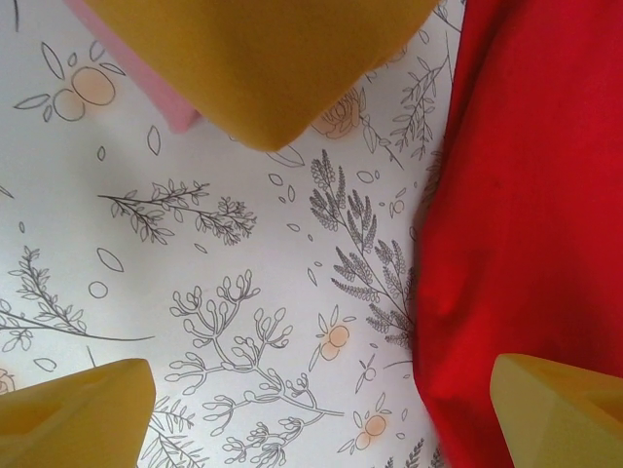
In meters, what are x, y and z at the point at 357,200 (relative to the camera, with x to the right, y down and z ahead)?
(0.019, -0.015, 0.172)

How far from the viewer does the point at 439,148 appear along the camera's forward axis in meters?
0.187

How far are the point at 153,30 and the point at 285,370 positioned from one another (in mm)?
137

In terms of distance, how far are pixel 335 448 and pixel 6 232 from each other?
16.7 centimetres

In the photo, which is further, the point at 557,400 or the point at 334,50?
the point at 334,50

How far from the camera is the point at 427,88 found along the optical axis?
0.179 meters

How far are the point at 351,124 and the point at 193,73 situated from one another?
85 mm

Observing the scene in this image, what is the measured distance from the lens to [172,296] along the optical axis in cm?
14.5

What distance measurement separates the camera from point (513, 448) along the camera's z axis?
86 mm

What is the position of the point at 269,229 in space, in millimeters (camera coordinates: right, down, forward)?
(-19, -2, 157)

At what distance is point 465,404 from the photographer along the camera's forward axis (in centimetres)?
21.6

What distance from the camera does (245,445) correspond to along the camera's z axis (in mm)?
167

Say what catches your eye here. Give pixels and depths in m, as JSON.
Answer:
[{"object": "flowered tabletop", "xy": [214, 292], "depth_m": 0.151}]

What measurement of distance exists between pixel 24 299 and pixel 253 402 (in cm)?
9.6

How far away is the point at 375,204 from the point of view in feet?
0.578

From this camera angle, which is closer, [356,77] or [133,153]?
[356,77]

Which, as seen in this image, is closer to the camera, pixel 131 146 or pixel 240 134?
pixel 240 134

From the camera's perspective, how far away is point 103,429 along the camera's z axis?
74 millimetres
